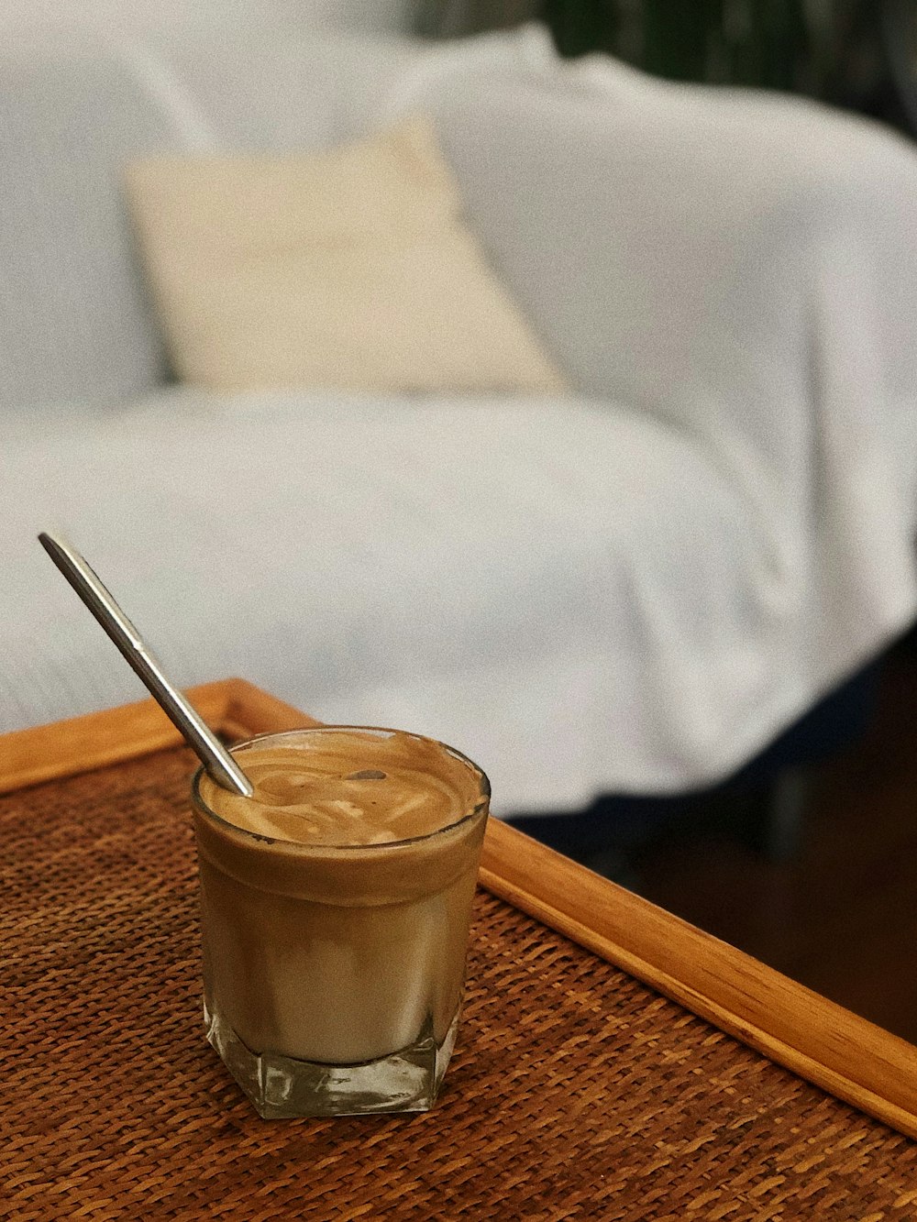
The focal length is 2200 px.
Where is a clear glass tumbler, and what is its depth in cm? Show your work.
Location: (339, 950)
Edge pixels: (303, 1115), (387, 730)
Apparent size = sqrt((387 - 303)^2 + (1115 - 730)^2) = 394 px
Actual size ≈ 11.6 cm
Depth = focal length * actual size / apparent size = 2200 * 11.6 / 394 = 64.8 cm
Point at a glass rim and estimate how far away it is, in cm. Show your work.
Location: (345, 847)
Edge pixels: (191, 796), (490, 788)
Apparent size = sqrt((490 - 191)^2 + (796 - 788)^2) = 299 px
Actual size ≈ 9.0 cm
Depth = focal length * actual size / apparent size = 2200 * 9.0 / 299 = 66.2 cm
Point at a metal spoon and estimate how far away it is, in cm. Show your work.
Location: (149, 666)
Edge pixels: (43, 532), (246, 796)
Apparent size = sqrt((246 - 43)^2 + (796 - 532)^2) = 333 px
Actual size ≈ 10.3 cm
Depth = focal length * actual size / apparent size = 2200 * 10.3 / 333 = 68.0 cm
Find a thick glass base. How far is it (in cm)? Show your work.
Location: (334, 1082)
Edge pixels: (226, 1067), (442, 1079)
Apparent size = sqrt((442 - 226)^2 + (1079 - 1067)^2) = 216 px
Actual size ≈ 6.4 cm
Depth = focal length * actual size / apparent size = 2200 * 6.4 / 216 = 65.2 cm
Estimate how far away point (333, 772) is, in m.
0.68
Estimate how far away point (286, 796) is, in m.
0.66
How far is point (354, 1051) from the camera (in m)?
0.65
